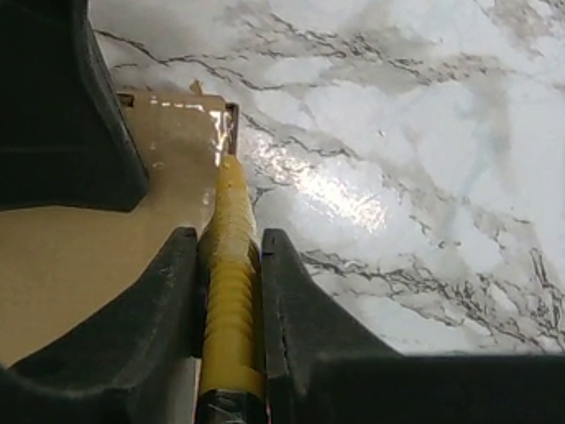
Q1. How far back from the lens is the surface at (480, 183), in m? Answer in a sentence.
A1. The estimated depth of the surface at (480, 183) from the camera is 0.301 metres.

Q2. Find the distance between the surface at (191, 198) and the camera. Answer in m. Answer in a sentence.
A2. The surface at (191, 198) is at a depth of 0.213 metres.

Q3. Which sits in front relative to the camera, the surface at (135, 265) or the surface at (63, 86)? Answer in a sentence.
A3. Measured from the camera, the closer of the surface at (135, 265) and the surface at (63, 86) is the surface at (63, 86).

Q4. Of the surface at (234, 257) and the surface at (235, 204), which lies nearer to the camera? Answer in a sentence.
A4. The surface at (234, 257) and the surface at (235, 204) differ in depth, and the closer of them is the surface at (234, 257).

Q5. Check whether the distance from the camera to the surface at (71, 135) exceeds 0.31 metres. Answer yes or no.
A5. no

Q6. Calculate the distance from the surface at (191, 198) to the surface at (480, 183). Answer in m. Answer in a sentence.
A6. The Euclidean distance from the surface at (191, 198) to the surface at (480, 183) measures 0.150 metres.

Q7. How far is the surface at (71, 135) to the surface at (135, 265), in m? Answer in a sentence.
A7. The estimated distance from the surface at (135, 265) to the surface at (71, 135) is 0.061 metres.

